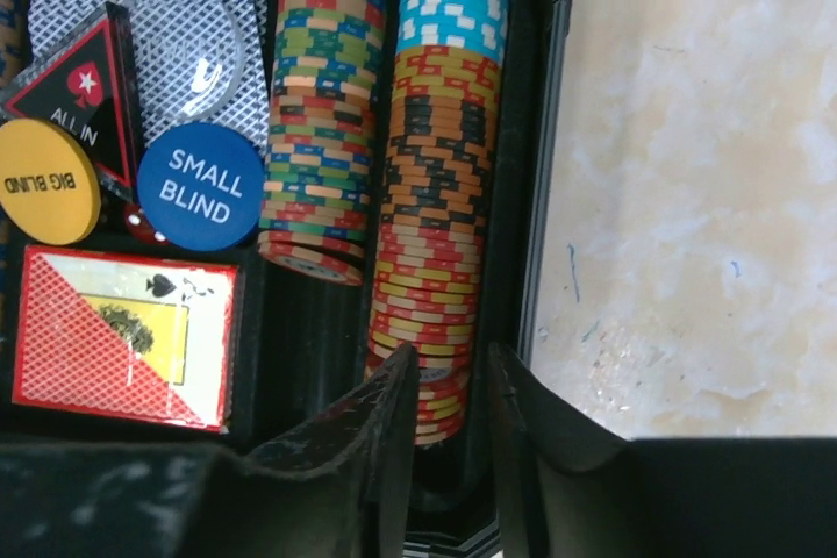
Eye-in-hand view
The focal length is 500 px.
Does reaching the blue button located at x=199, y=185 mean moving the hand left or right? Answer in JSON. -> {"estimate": "left"}
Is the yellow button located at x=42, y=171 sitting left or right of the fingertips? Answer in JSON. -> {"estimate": "left"}
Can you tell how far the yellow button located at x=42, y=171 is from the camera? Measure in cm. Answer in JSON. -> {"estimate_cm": 18.9}
